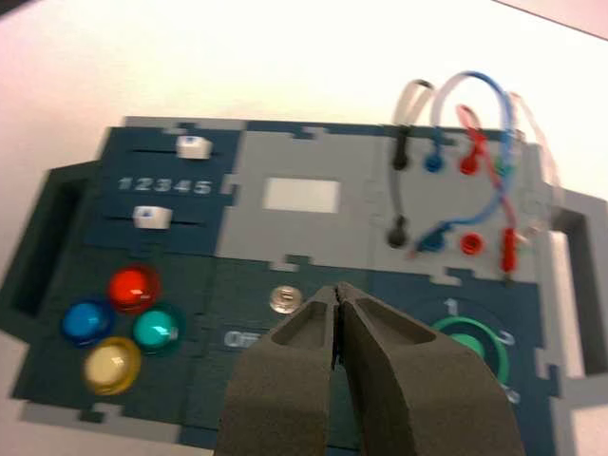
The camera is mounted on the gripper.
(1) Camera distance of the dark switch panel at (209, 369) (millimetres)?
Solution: Around 236 mm
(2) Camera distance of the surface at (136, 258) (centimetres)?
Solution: Around 27.0 cm
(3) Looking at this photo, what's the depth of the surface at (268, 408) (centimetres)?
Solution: Around 7.0 cm
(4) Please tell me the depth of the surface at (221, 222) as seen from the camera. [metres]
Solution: Around 0.274 m
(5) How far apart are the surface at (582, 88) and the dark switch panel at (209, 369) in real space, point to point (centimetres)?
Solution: Around 39.9 cm
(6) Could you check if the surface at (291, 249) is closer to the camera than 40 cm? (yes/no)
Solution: Yes
